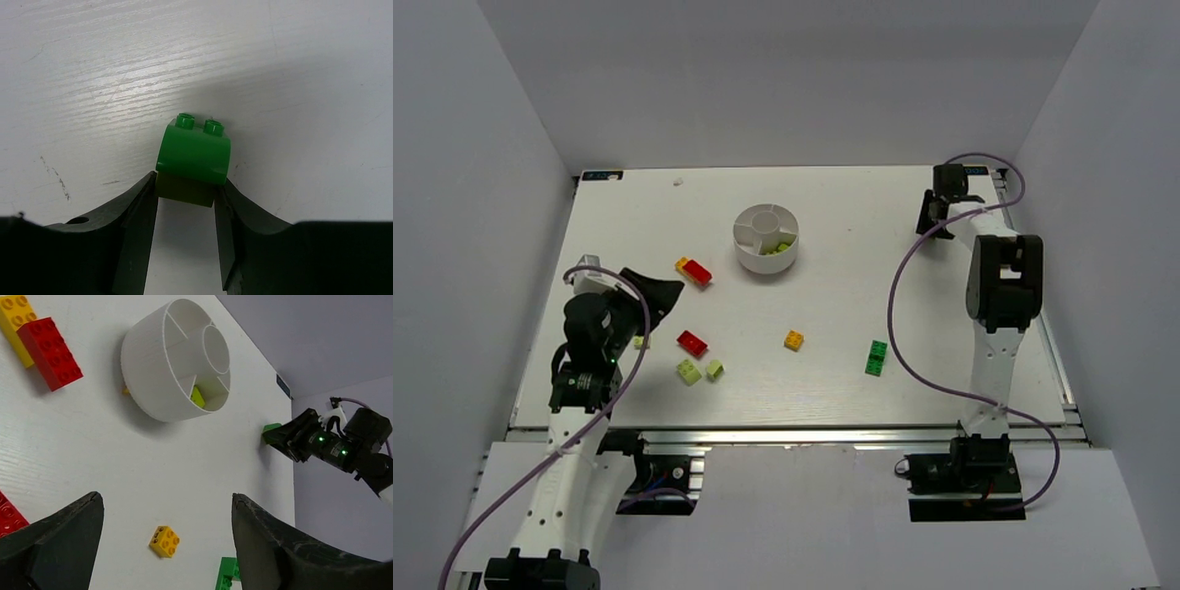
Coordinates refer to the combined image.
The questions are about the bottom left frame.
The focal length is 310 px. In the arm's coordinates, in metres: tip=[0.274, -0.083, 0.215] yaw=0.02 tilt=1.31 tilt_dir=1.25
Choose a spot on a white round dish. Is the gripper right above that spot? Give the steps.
White round dish: pixel (155, 369)
Where the gripper would land: (1, 518)
Gap right in the picture ≈ 0.118 m
Gap up in the picture ≈ 0.177 m
Picture right, in the arm's axes = (cos(yaw), sin(yaw)) = (cos(0.02), sin(0.02)) = (1.000, 0.020)
Picture up, in the arm's axes = (-sin(yaw), cos(yaw)) = (-0.020, 1.000)
Move = gap right × picture right + gap up × picture up = 0.118 × (1.000, 0.020) + 0.177 × (-0.020, 1.000) = (0.114, 0.179) m
Goal = tip + move = (0.274, -0.083) + (0.114, 0.179) = (0.388, 0.096) m
Distance to move = √(0.114² + 0.179²) = 0.212 m
Lined up (within 0.02 m)? 0.212 ≥ 0.02, so no
